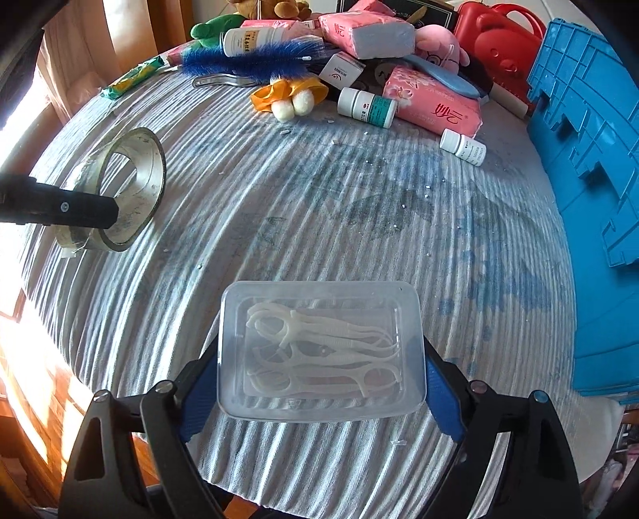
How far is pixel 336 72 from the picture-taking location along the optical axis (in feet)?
0.66

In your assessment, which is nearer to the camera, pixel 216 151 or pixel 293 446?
pixel 293 446

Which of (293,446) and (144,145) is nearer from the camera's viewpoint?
(293,446)

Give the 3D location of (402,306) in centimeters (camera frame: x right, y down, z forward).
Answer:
(3.5, 1.5, 9.9)

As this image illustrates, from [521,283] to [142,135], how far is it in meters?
0.34

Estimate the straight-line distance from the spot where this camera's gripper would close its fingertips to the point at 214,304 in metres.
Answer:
0.07

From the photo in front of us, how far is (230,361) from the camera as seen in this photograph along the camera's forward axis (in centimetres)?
9.0

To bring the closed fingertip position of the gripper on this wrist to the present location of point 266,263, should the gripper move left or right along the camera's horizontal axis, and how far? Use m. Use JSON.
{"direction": "left", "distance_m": 0.035}

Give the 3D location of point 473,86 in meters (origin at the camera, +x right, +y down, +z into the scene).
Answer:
(0.203, -0.242, 0.205)

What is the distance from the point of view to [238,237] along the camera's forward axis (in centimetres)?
16.3

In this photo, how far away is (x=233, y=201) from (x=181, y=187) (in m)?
0.06

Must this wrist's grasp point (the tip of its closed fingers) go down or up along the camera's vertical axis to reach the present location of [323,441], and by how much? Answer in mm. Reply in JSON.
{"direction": "down", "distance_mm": 61}

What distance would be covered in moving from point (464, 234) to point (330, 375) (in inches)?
6.44

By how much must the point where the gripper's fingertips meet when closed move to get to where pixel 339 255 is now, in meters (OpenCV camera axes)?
(0.012, -0.046, 0.034)

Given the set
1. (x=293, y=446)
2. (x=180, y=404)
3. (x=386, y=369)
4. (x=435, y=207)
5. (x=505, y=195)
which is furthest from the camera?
(x=505, y=195)

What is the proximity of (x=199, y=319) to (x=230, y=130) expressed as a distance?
19.2cm

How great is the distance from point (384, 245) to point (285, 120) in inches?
6.34

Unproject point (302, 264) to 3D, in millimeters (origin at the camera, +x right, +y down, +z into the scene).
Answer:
(-10, -4, 158)

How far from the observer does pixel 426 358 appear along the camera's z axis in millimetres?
90

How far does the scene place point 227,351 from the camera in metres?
0.09

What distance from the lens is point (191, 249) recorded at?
15.8 centimetres

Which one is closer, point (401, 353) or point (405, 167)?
point (401, 353)

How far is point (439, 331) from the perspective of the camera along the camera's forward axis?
146 mm

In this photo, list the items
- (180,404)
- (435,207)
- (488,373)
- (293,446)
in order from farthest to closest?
1. (435,207)
2. (488,373)
3. (293,446)
4. (180,404)

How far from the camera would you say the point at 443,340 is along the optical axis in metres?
0.14

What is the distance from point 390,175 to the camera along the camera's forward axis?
19.7 cm

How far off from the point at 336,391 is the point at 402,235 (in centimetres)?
12.5
